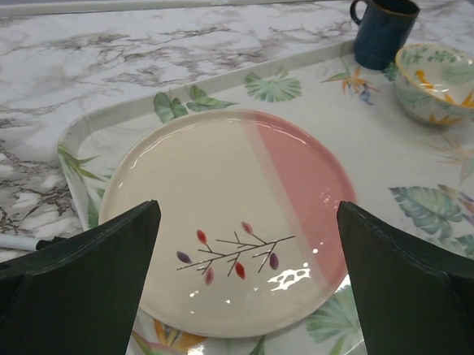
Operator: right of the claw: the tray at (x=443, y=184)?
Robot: yes
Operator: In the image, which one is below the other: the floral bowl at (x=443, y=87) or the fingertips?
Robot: the fingertips
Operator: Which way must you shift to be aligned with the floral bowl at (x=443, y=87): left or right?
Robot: right
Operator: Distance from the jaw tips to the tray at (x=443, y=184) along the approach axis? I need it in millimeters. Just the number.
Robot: 111
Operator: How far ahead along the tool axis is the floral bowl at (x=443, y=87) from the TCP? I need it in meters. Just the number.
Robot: 0.254
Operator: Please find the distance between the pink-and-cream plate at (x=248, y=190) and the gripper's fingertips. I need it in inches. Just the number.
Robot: 5.0
